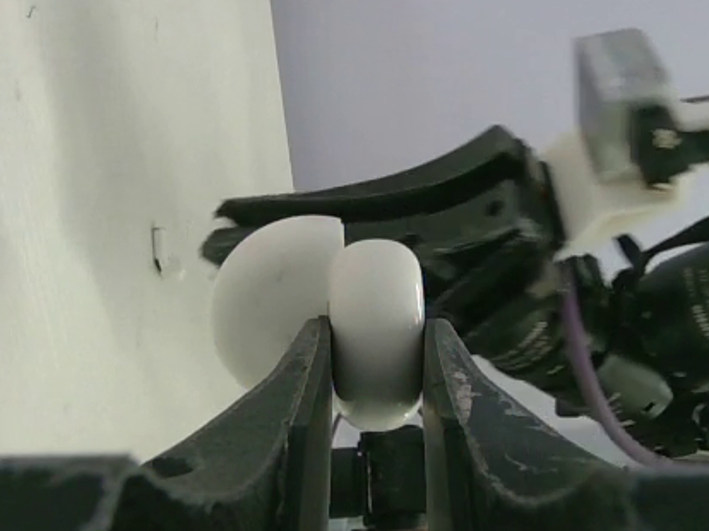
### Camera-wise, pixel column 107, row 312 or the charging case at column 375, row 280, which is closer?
The charging case at column 375, row 280

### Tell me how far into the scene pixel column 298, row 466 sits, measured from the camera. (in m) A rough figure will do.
About 0.08 meters

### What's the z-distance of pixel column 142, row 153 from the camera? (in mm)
About 365 millimeters

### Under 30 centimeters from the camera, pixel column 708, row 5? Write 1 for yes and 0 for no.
0

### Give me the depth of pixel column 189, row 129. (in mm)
About 443 millimeters

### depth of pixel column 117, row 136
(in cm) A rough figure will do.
About 34 centimeters

